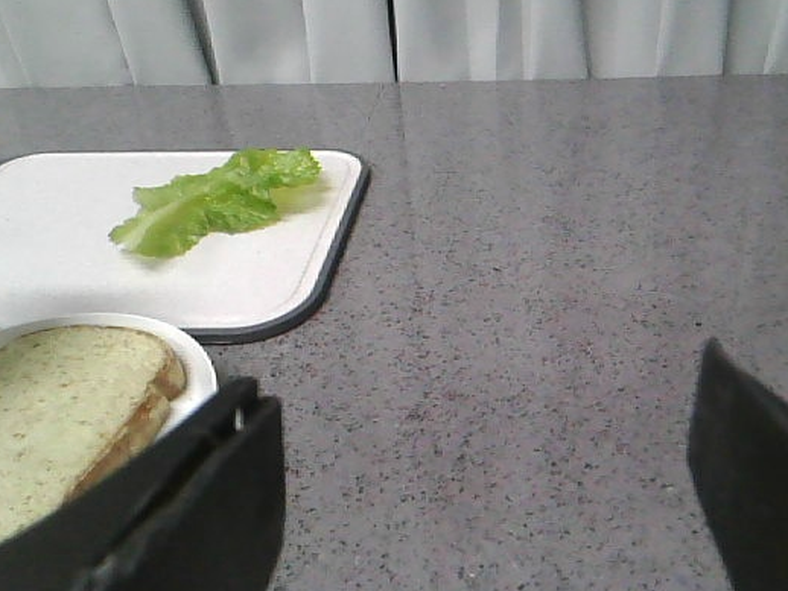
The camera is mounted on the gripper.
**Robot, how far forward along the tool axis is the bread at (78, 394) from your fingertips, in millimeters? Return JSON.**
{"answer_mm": 207}

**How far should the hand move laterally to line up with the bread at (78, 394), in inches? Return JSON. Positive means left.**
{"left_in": 7.4}

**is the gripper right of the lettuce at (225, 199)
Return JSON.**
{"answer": true}

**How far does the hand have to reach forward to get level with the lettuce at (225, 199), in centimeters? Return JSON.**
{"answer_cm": 40.2}

